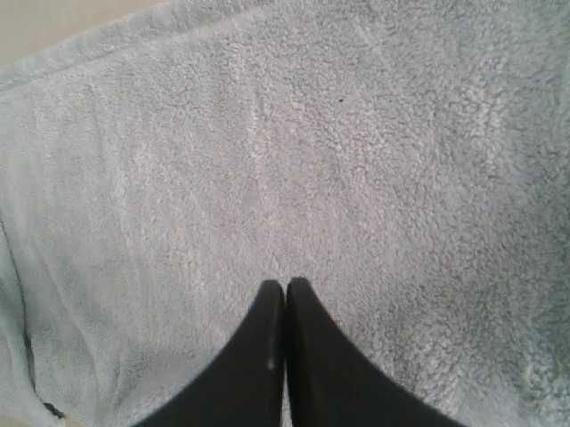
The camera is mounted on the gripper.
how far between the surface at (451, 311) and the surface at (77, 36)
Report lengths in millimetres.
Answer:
296 millimetres
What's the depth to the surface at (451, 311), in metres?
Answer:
0.17 metres
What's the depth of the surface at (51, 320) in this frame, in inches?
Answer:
15 inches
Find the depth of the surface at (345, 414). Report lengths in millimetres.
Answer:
61 millimetres
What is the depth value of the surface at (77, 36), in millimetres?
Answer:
311 millimetres
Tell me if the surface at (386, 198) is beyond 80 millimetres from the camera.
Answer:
yes
